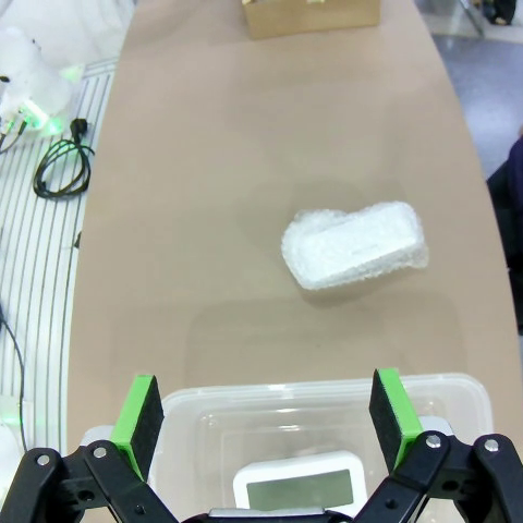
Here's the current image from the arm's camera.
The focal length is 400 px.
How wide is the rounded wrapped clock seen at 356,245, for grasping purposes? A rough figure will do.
7 centimetres
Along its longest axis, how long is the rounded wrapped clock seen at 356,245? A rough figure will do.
16 centimetres
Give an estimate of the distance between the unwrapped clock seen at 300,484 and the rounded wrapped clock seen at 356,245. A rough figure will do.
26 centimetres
